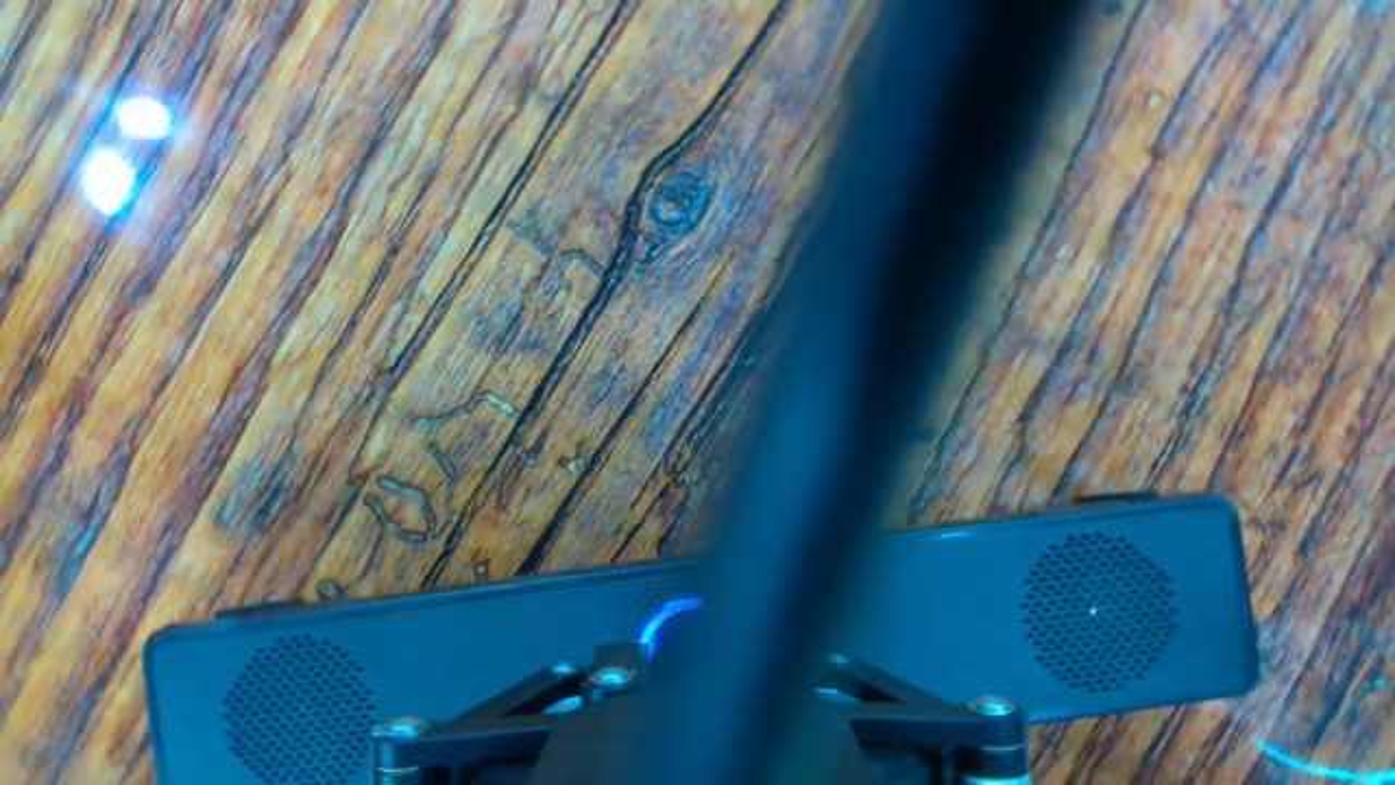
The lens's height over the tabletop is 340mm.
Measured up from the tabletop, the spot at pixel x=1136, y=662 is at 59mm.
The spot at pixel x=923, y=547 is 56mm above the tabletop.
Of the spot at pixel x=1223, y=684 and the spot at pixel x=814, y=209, the spot at pixel x=814, y=209 is lower.
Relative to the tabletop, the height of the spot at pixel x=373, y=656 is 58mm.
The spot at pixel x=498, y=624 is 58mm above the tabletop.
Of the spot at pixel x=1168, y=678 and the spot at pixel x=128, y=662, the spot at pixel x=1168, y=678 is higher.
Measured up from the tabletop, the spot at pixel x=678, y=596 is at 55mm.
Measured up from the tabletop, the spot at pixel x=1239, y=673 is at 59mm.
